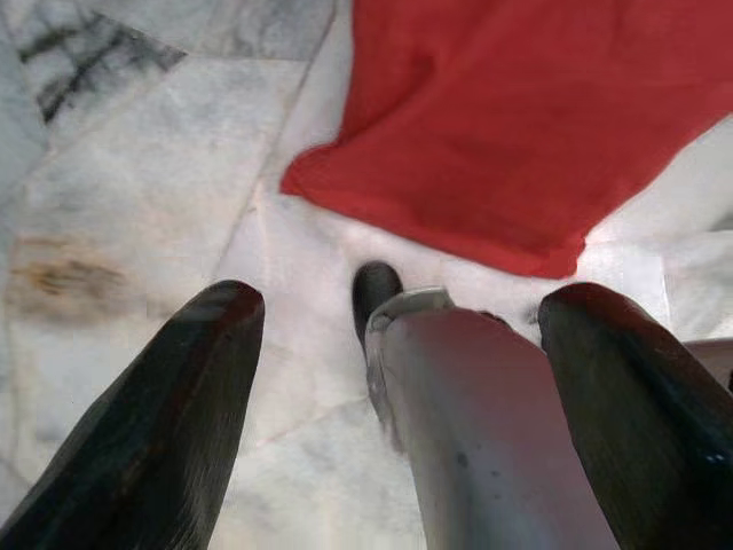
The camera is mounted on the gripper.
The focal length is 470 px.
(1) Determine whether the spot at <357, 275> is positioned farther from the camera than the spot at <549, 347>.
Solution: yes
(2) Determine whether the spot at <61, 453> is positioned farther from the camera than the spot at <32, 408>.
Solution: no
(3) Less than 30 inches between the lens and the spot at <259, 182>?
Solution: yes
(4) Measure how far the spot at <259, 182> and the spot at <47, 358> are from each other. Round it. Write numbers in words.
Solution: fifteen inches
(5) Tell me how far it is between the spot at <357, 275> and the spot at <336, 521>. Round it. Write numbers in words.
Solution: fourteen inches
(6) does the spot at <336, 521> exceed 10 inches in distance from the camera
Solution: yes
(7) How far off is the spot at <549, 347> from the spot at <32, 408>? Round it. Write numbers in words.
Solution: twenty-nine inches
